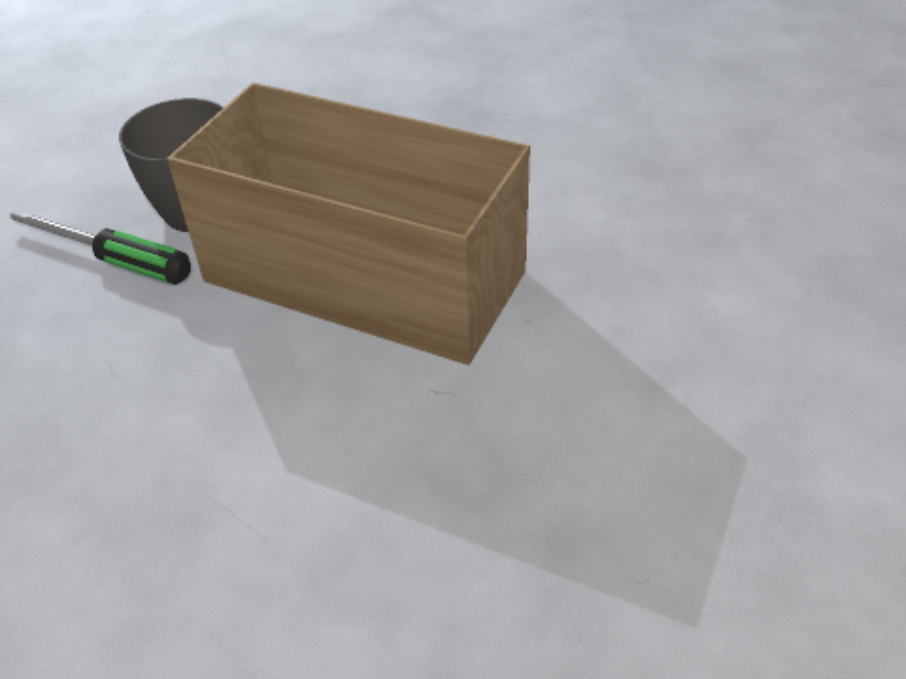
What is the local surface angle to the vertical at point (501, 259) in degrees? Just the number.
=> 0
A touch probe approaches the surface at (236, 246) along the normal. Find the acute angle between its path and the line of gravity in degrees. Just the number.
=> 90
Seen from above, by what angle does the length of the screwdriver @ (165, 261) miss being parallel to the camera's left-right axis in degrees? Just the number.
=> 25
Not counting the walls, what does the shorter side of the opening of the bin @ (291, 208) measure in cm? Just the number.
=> 6.0
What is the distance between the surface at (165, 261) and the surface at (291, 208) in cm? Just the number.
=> 8.2
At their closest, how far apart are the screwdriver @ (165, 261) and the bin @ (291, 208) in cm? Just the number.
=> 0.6
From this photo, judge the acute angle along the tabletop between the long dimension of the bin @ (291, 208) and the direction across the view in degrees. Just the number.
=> 25
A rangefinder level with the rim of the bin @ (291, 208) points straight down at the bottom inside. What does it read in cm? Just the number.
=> 6.6
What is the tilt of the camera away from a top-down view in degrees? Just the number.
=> 44
